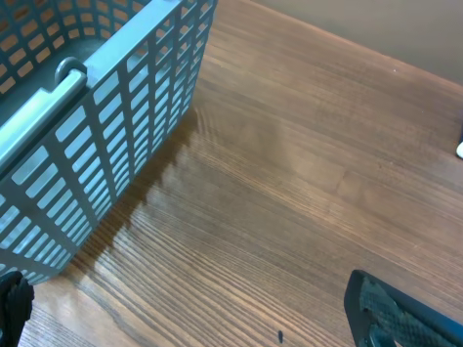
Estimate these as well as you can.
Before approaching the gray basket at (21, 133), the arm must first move 7.7 cm to the left and 2.6 cm up.
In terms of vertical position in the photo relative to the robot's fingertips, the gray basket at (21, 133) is further up.
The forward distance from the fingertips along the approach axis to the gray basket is 7.0 cm.
